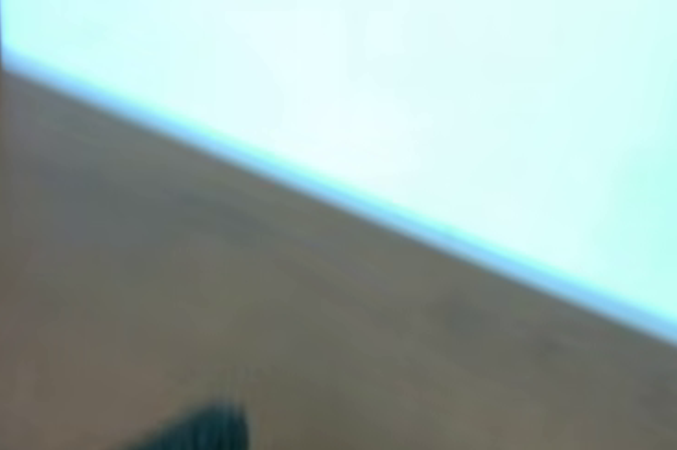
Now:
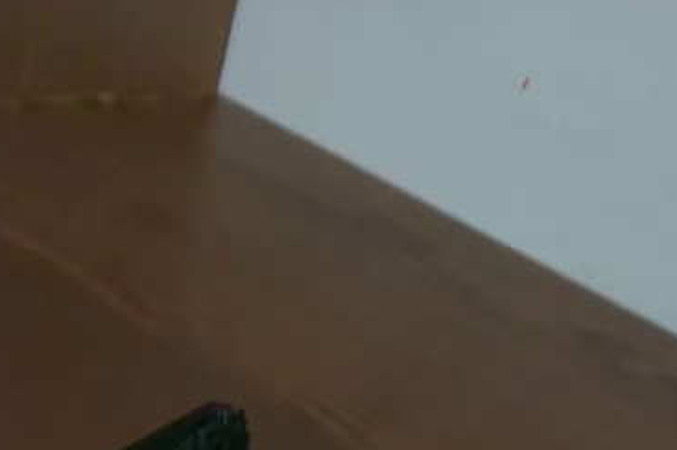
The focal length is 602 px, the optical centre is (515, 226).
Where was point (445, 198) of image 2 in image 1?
[292, 176]
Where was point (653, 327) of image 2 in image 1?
[523, 296]
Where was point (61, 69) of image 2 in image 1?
out of view
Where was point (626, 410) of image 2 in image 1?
[479, 401]
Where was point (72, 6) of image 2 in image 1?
out of view
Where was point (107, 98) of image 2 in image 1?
out of view
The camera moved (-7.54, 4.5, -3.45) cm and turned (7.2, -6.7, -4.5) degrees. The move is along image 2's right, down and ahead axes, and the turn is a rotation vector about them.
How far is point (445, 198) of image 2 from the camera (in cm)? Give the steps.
Same point in image 1: (292, 176)
Lens distortion: small
Without the rotation = (292, 176) rotated by (-7.2, 6.7, 4.5) degrees = (371, 238)
Disparity in x = 371 - 445 = -74 px
Pixels from centre = 371 - 515 = -144 px
Depth = (focal length * move right - pixels from centre * move ahead) / disparity = (602 * (-7.54) - (-144) * (-3.45)) / (-74) = (-4539.08 - 496.8) / (-74) = -5035.88 / (-74) = 68.1 cm
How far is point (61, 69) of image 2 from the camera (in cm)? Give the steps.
Same point in image 1: out of view, so can't triangulate
Depth by eye ~ 53.7 cm
